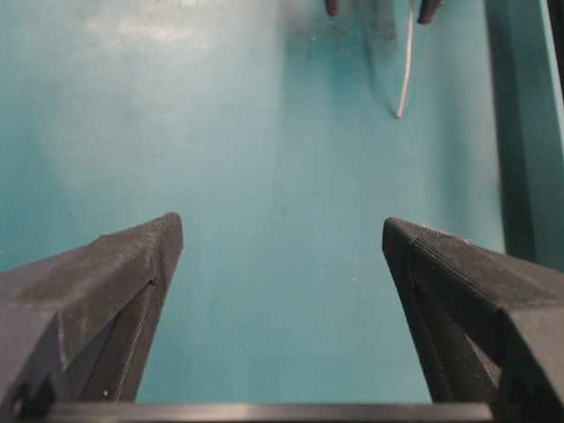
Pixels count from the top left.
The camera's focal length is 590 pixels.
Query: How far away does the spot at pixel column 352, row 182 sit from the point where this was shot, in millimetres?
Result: Approximately 275 millimetres.
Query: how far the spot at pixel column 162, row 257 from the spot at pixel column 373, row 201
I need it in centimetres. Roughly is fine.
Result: It's about 14 centimetres.
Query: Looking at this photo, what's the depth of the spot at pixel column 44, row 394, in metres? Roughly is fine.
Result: Close to 0.09 metres.
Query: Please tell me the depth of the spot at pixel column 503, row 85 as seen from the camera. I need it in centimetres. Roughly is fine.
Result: It's 31 centimetres away.
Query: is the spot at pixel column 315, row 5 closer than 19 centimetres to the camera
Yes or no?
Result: No
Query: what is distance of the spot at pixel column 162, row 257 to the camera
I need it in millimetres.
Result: About 148 millimetres from the camera.
